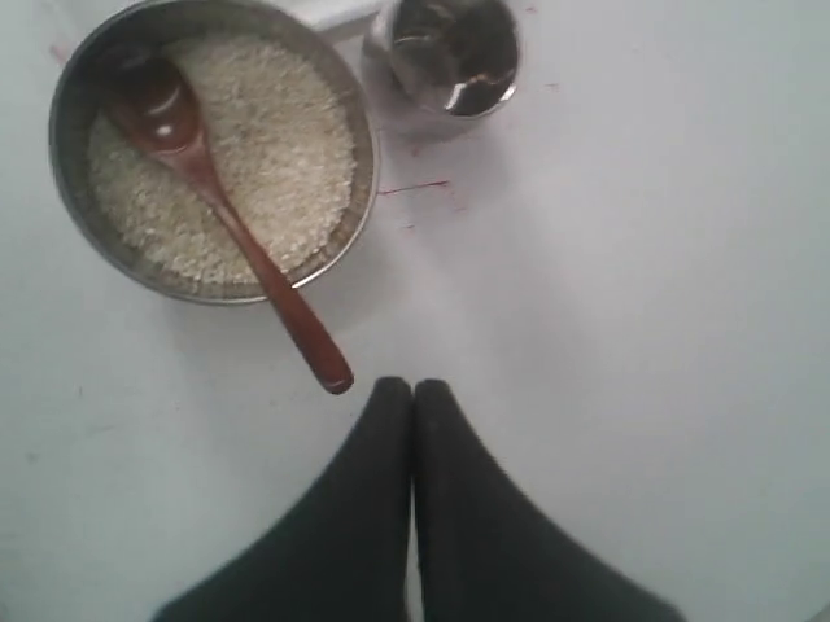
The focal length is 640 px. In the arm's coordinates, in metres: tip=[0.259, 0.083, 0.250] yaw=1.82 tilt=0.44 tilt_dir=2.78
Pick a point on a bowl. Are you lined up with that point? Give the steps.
Bowl: at (153, 22)
Where the gripper would land: (304, 348)
Error right in the image ≈ -0.066 m
Error up in the image ≈ 0.139 m
Image right, in the arm's axes = (cos(yaw), sin(yaw)) = (cos(1.82), sin(1.82)) = (-0.247, 0.969)
Image up, in the arm's axes = (-sin(yaw), cos(yaw)) = (-0.969, -0.247)
Move = error right × image right + error up × image up = -0.066 × (-0.247, 0.969) + 0.139 × (-0.969, -0.247) = (-0.118, -0.098) m
New position = tip + move = (0.259, 0.083) + (-0.118, -0.098) = (0.141, -0.015) m
Distance to move = √((-0.118)² + (-0.098)²) = 0.153 m
Lined up (within 0.02 m)? 0.153 ≥ 0.02, so no
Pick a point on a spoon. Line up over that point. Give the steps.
Spoon: at (151, 103)
Where the gripper would land: (304, 348)
Error right in the image ≈ -0.067 m
Error up in the image ≈ 0.108 m
Image right, in the arm's axes = (cos(yaw), sin(yaw)) = (cos(1.82), sin(1.82)) = (-0.247, 0.969)
Image up, in the arm's axes = (-sin(yaw), cos(yaw)) = (-0.969, -0.247)
Move = error right × image right + error up × image up = -0.067 × (-0.247, 0.969) + 0.108 × (-0.969, -0.247) = (-0.088, -0.092) m
New position = tip + move = (0.259, 0.083) + (-0.088, -0.092) = (0.171, -0.009) m
Distance to move = √((-0.088)² + (-0.092)²) = 0.127 m
Lined up before the move (within 0.02 m)? 0.127 ≥ 0.02, so no
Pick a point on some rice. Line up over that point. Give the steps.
Rice: at (278, 128)
Where the gripper would land: (304, 348)
Error right in the image ≈ -0.012 m
Error up in the image ≈ 0.103 m
Image right, in the arm's axes = (cos(yaw), sin(yaw)) = (cos(1.82), sin(1.82)) = (-0.247, 0.969)
Image up, in the arm's axes = (-sin(yaw), cos(yaw)) = (-0.969, -0.247)
Move = error right × image right + error up × image up = -0.012 × (-0.247, 0.969) + 0.103 × (-0.969, -0.247) = (-0.097, -0.037) m
New position = tip + move = (0.259, 0.083) + (-0.097, -0.037) = (0.162, 0.046) m
Distance to move = √((-0.097)² + (-0.037)²) = 0.104 m
Lined up before the move (within 0.02 m)? 0.104 ≥ 0.02, so no
